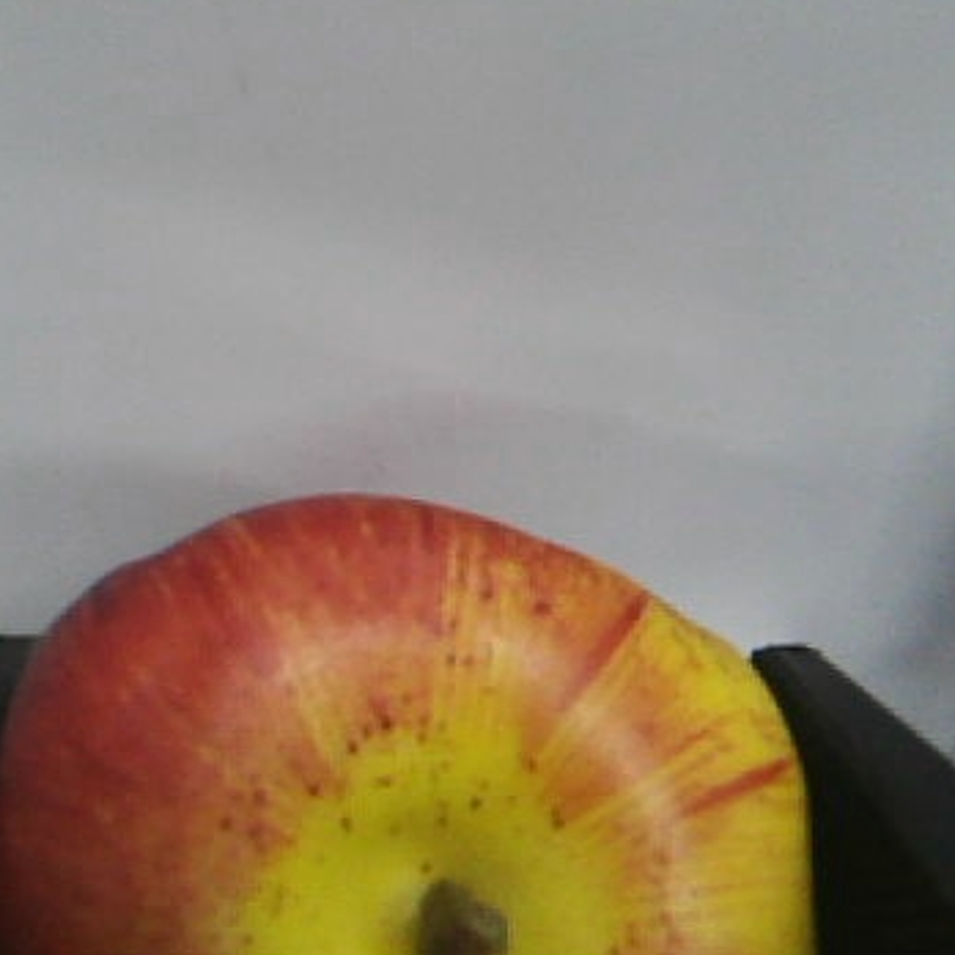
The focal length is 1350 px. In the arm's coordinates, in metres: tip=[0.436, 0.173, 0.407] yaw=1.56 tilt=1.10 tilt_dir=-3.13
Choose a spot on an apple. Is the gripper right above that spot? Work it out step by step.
Apple: pixel (413, 830)
Going straight down, the gripper lands at: (412, 743)
Gap right in the picture ≈ 0.000 m
Gap up in the picture ≈ -0.017 m
Picture right, in the arm's axes = (cos(yaw), sin(yaw)) = (cos(1.56), sin(1.56)) = (0.011, 1.000)
Picture up, in the arm's axes = (-sin(yaw), cos(yaw)) = (-1.000, 0.011)
Move = gap right × picture right + gap up × picture up = 0.000 × (0.011, 1.000) + (-0.017) × (-1.000, 0.011) = (0.017, 0.000) m
Target = tip + move = (0.436, 0.173) + (0.017, 0.000) = (0.453, 0.173) m
Distance to move = √(0.017² + 0.000²) = 0.017 m
Lined up (within 0.02 m)? 0.017 < 0.02, so yes
